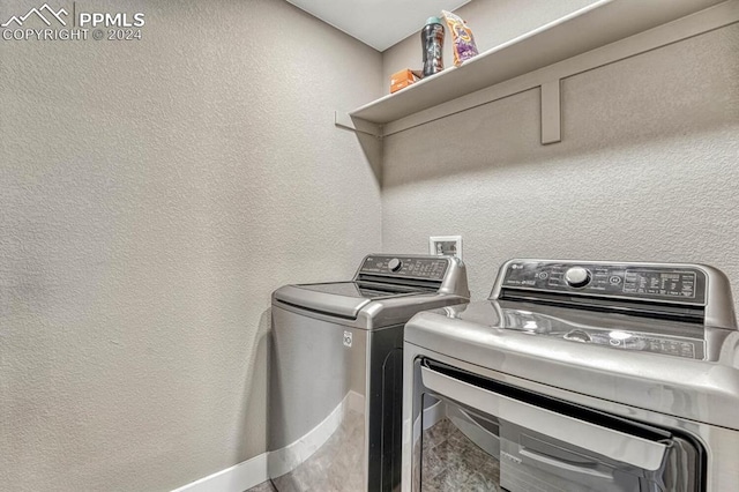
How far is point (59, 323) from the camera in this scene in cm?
113

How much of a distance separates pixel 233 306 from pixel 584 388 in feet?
4.29

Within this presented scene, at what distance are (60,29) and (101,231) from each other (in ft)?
2.21

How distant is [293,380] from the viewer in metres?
1.33

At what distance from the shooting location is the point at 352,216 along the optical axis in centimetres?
192

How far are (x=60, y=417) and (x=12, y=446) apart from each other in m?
0.12

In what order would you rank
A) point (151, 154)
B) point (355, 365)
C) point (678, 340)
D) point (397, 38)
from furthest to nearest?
1. point (397, 38)
2. point (151, 154)
3. point (355, 365)
4. point (678, 340)

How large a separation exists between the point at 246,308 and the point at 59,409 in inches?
26.0

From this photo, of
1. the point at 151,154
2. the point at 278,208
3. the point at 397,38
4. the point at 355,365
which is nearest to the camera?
the point at 355,365

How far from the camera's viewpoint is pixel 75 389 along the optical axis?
1.15 metres

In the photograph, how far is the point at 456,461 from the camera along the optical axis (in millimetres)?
833

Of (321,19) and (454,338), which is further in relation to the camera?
(321,19)

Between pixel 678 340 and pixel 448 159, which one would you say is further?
pixel 448 159

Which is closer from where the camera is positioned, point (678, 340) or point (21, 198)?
point (678, 340)

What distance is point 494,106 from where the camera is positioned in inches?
61.4

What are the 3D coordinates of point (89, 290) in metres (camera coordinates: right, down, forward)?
(-0.94, 0.15, 1.18)

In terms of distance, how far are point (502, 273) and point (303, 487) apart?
1.06 meters

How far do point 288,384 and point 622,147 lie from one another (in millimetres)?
1502

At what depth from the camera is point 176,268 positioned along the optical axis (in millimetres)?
1354

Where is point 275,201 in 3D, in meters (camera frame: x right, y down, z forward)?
(-0.44, -0.21, 1.62)

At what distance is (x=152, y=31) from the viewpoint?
51.6 inches

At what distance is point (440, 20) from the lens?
1606 millimetres

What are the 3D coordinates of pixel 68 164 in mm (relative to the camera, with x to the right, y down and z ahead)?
(-987, -267, 1147)
